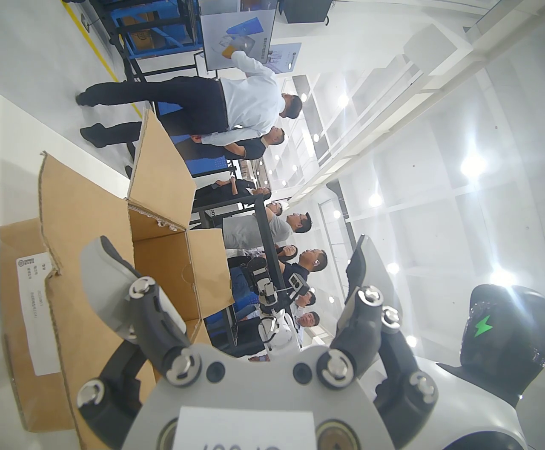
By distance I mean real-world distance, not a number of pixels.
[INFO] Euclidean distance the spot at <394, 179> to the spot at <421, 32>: 2.60 meters
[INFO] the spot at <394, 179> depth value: 4.48 meters
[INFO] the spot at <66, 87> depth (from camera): 1.19 meters
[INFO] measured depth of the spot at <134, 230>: 0.39 meters
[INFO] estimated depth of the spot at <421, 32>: 2.86 meters
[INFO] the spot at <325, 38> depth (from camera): 2.76 meters
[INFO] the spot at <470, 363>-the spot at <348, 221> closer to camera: the spot at <470, 363>
